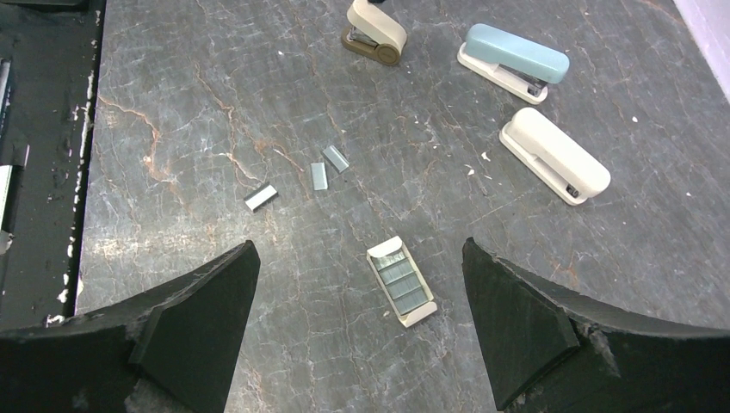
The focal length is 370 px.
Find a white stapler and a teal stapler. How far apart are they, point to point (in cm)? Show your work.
White stapler: at (553, 155), depth ≈ 33.8 cm
Teal stapler: at (514, 58), depth ≈ 36.8 cm
Offset in the image plane ≈ 10.3 cm
Depth offset = 36.8 - 33.8 = 3.0 cm
Total distance = sqrt(offset in the image plane^2 + depth offset^2) = sqrt(10.3^2 + 3.0^2) = 10.7 cm
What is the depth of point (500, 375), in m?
0.110
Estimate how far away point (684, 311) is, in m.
0.346
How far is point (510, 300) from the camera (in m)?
0.101
